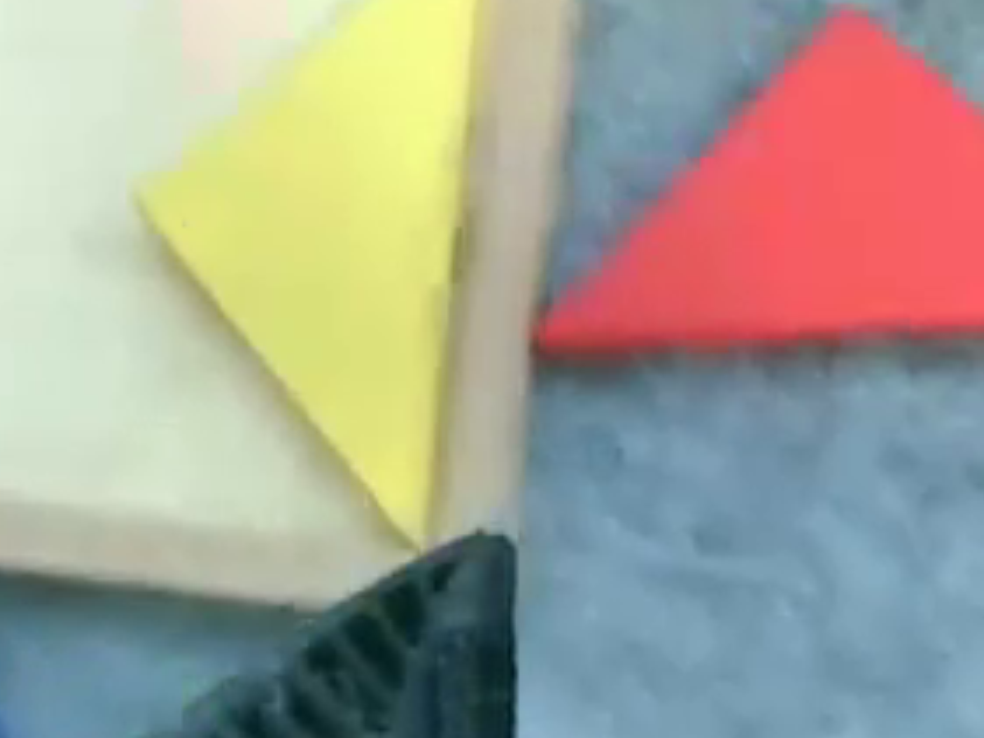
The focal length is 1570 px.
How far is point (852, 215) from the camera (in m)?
0.226
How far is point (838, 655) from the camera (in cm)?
21.9
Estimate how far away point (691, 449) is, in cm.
22.8
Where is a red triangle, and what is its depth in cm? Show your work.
Location: (866, 204)
Edge pixels: (859, 14), (876, 332)
Size in pixels = sqrt((876 - 859)^2 + (332 - 14)^2) = 318 px
Actual size ≈ 4.9 cm
Depth = focal length * actual size / size in pixels = 1570 * 4.9 / 318 = 24.2 cm
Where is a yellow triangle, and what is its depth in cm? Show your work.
Location: (313, 211)
Edge pixels: (140, 198), (457, 228)
Size in pixels = sqrt((457 - 140)^2 + (228 - 198)^2) = 318 px
Actual size ≈ 4.8 cm
Depth = focal length * actual size / size in pixels = 1570 * 4.8 / 318 = 23.7 cm
